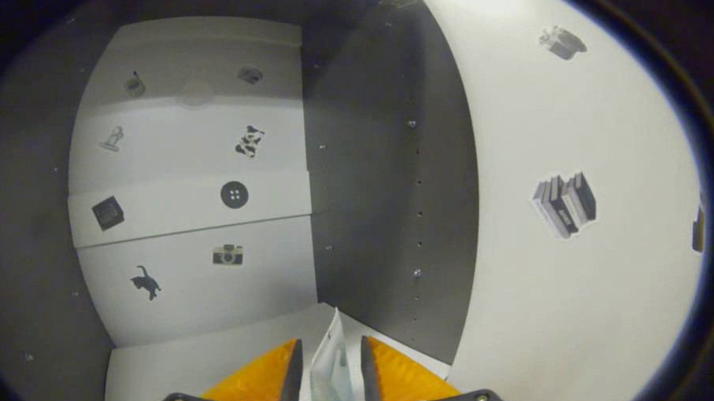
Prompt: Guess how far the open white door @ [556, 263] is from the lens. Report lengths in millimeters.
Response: roughly 128 mm

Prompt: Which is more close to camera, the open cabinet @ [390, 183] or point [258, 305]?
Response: the open cabinet @ [390, 183]

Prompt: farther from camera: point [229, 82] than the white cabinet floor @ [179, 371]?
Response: yes

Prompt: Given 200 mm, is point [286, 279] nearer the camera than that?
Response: no

